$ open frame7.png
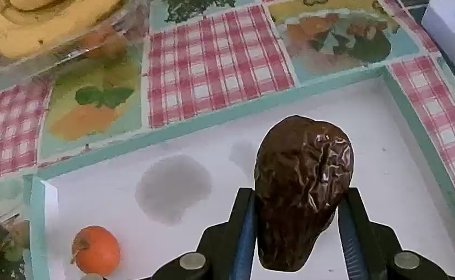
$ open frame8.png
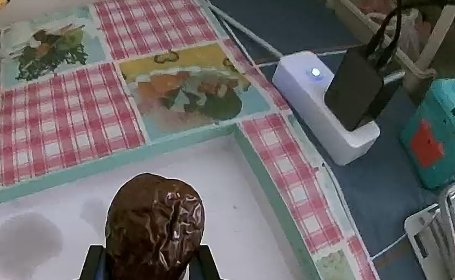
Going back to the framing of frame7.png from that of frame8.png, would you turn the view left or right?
Left.
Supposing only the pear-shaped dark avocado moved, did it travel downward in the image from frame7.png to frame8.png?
Yes.
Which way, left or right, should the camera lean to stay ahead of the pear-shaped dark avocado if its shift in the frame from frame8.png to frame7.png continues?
Right.
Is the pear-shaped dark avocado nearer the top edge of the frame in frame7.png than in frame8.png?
Yes.
